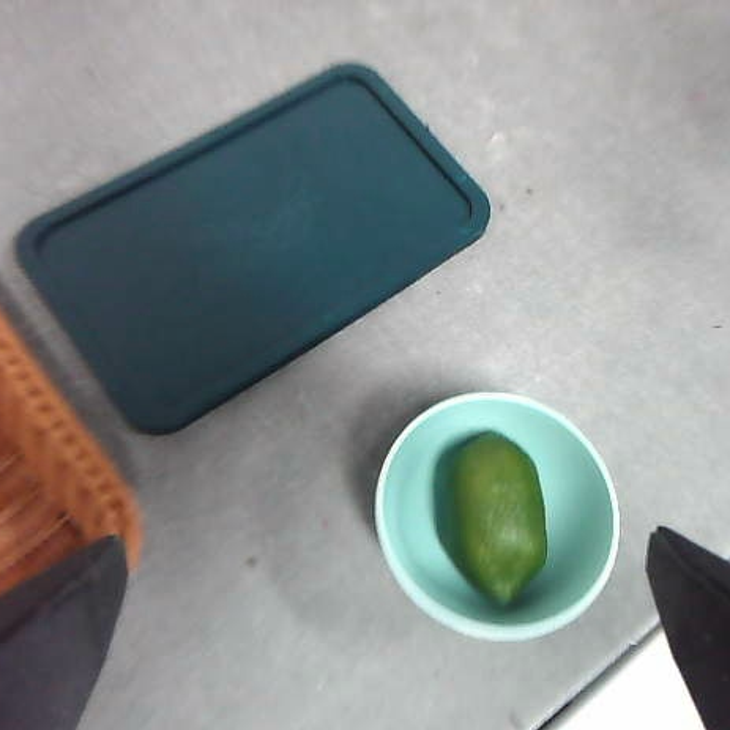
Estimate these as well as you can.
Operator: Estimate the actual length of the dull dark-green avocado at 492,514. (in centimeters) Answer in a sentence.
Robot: In real life, the dull dark-green avocado at 492,514 is about 8.7 cm long.
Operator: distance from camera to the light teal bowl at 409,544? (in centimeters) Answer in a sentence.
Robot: The depth of the light teal bowl at 409,544 is 37.7 cm.
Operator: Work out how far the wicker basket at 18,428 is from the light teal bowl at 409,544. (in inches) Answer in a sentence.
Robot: Measured in 3D, the distance from the wicker basket at 18,428 to the light teal bowl at 409,544 is 8.1 in.
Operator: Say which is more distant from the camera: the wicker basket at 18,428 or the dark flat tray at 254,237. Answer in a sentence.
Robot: Of the pair the wicker basket at 18,428 and the dark flat tray at 254,237, the one farther out is the dark flat tray.
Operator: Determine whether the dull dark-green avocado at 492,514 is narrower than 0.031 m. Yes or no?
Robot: no
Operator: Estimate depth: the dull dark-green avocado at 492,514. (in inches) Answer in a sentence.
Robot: Seen from the camera, the dull dark-green avocado at 492,514 lies at a depth of 14.2 in.
